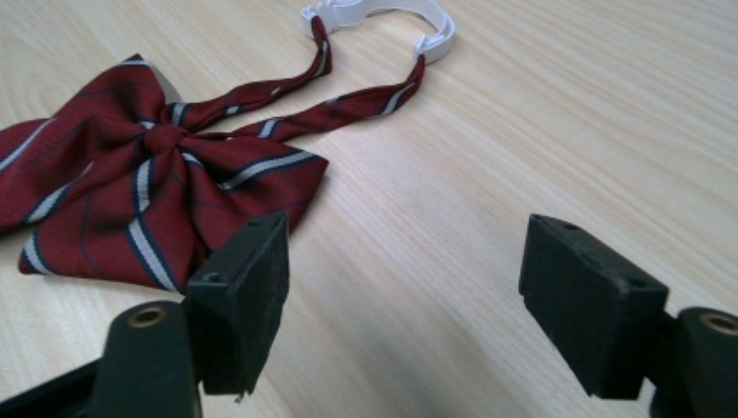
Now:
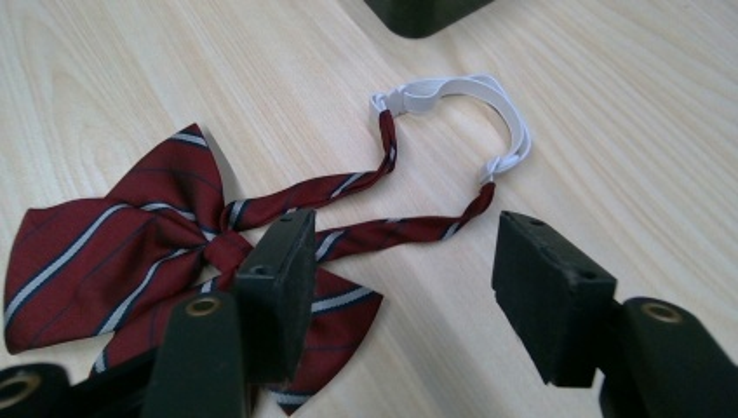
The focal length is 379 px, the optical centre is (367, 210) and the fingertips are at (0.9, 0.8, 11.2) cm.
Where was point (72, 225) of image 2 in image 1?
[10, 141]
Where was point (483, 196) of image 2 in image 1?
[417, 66]
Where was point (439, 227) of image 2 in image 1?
[380, 100]
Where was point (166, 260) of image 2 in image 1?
[105, 155]
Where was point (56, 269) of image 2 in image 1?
out of view
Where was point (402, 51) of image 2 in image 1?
out of view
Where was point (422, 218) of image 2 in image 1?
[360, 92]
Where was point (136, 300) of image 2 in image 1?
[70, 189]
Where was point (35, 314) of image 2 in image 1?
out of view
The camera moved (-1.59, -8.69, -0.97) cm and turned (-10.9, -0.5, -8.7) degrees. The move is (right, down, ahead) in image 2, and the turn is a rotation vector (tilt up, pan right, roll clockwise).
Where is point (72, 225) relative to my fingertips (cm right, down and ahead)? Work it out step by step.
Same point in image 1: (10, 141)
Lens distortion: small
Corrected for the turn = (10, 141) rotated by (10.9, 0.5, 8.7) degrees = (13, 6)
Disparity in y = 6 - 225 = -219 px
Pixels from centre = 6 - 210 = -204 px
Depth = (focal length * move down - pixels from centre * move ahead) / disparity = (379 * (-8.69) - (-204) * (-0.97)) / (-219) = (-3293.51 - 197.88) / (-219) = -3491.39 / (-219) = 15.9 cm
Right of the camera = (x - centre x) * depth / focal length = (72 - 367) * 15.9 / 379 = -12.4 cm
Down from the camera = (y - centre y) * depth / focal length = (225 - 210) * 15.9 / 379 = 0.6 cm
Offset = (right, down, depth) - fingertips = (-12.4, 0.6, 15.9) - (0.9, 0.8, 11.2) = (-13.3, -0.2, 4.7) cm
Is that point where the fingertips would close? no
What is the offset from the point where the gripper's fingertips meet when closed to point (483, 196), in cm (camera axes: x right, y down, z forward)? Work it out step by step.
Same point in image 1: (417, 66)
Lens distortion: small
Corrected for the turn = (417, 66) rotated by (10.9, 0.5, 8.7) degrees = (454, -13)
Disparity in y = -13 - 196 = -209 px
Pixels from centre = -13 - 210 = -223 px
Depth = (focal length * move down - pixels from centre * move ahead) / disparity = (379 * (-8.69) - (-223) * (-0.97)) / (-209) = (-3293.51 - 216.31) / (-209) = -3509.82 / (-209) = 16.8 cm
Right of the camera = (x - centre x) * depth / focal length = (483 - 367) * 16.8 / 379 = 5.1 cm
Down from the camera = (y - centre y) * depth / focal length = (196 - 210) * 16.8 / 379 = -0.6 cm
Offset = (right, down, depth) - fingertips = (5.1, -0.6, 16.8) - (0.9, 0.8, 11.2) = (4.2, -1.4, 5.6) cm
Is that point where the fingertips would close? no
